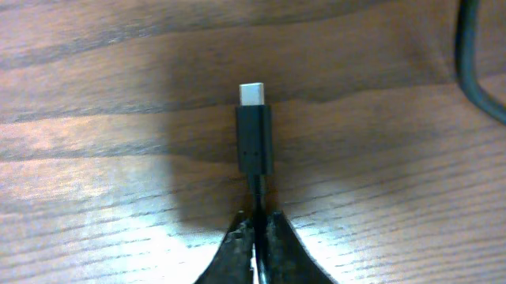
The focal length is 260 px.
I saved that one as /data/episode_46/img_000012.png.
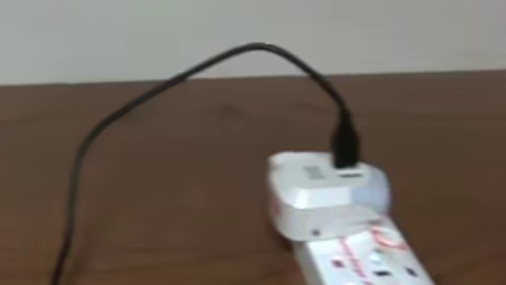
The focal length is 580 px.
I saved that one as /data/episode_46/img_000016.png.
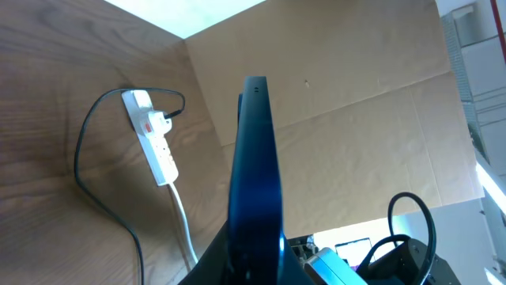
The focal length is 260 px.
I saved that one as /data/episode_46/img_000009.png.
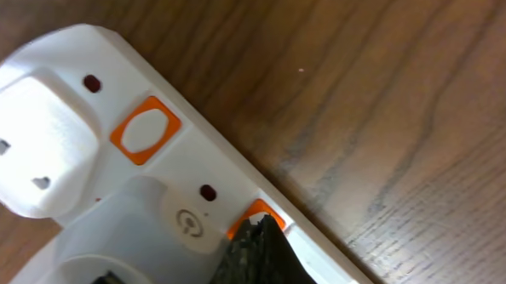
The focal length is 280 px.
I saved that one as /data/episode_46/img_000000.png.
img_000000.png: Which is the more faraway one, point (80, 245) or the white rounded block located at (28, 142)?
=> Of point (80, 245) and the white rounded block located at (28, 142), the one with the larger depth is the white rounded block located at (28, 142).
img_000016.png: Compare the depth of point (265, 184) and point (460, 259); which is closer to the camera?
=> When point (265, 184) and point (460, 259) are compared by distance to the camera, the closer is point (460, 259).
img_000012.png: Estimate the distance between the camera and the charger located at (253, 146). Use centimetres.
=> The range from the camera to the charger located at (253, 146) is 8.4cm.
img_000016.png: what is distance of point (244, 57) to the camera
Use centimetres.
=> Point (244, 57) sits 62.9cm from the camera.
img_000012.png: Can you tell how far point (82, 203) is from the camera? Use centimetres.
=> Seen from the camera, point (82, 203) lies at a depth of 9.5cm.
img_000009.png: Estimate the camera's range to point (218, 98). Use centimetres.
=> Looking through the camera, point (218, 98) is about 94.4cm away.
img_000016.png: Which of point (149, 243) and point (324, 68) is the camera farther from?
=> In terms of distance to the camera, between point (149, 243) and point (324, 68) the larger belongs to point (324, 68).
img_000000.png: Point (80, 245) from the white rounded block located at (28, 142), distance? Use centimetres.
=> The direct distance between point (80, 245) and the white rounded block located at (28, 142) works out to 4.8cm.
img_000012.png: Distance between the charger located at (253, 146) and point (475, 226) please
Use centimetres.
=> A straight line from the charger located at (253, 146) to point (475, 226) would be 9.5cm long.
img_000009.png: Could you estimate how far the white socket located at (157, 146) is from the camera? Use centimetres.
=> The camera's distance to the white socket located at (157, 146) comes out to 53.5cm.
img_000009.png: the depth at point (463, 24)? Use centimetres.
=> The camera sees point (463, 24) at a depth of 288.4cm.
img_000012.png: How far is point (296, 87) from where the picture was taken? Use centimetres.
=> Point (296, 87) sits 8.8cm from the camera.
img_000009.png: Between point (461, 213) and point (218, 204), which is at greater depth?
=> Of the pair point (461, 213) and point (218, 204), the one farther out is point (461, 213).
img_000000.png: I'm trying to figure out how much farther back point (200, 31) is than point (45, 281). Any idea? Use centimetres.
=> The front-to-back separation from point (45, 281) back to point (200, 31) is 4.2cm.
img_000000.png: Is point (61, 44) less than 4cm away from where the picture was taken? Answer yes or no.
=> No
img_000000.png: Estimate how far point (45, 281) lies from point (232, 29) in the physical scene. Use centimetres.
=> Point (232, 29) and point (45, 281) are 10.2cm apart.
